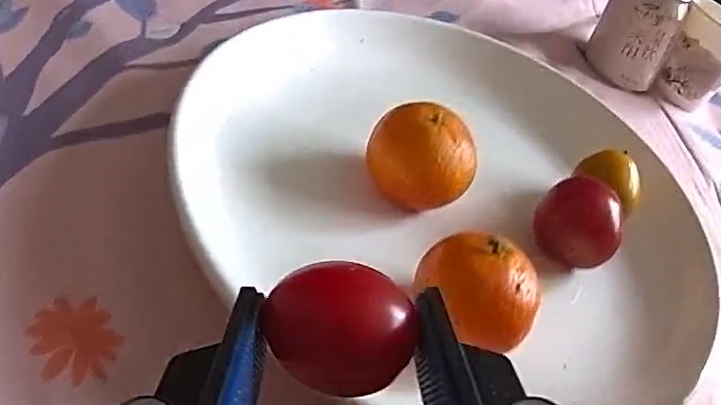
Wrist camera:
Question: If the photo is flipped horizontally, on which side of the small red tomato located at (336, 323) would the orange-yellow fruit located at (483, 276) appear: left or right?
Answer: left

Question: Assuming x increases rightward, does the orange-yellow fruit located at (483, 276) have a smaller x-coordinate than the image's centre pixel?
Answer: no

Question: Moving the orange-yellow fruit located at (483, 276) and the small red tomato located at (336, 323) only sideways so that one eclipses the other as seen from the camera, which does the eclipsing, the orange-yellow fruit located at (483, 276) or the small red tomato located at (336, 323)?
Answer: the small red tomato

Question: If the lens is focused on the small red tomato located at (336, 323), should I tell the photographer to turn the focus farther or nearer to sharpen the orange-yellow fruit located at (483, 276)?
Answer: farther

